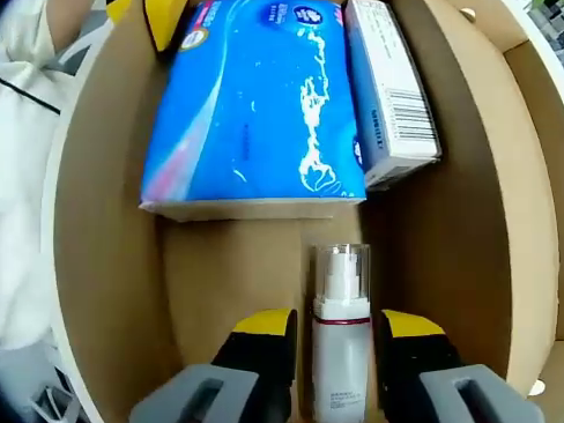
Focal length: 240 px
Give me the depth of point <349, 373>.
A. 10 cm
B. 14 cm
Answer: A
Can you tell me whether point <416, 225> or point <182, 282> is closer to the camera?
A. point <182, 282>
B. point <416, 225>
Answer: B
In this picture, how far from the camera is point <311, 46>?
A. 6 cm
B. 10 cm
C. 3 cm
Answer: B
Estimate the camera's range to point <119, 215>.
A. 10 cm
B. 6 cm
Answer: A
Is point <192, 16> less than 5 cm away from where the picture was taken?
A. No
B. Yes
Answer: A
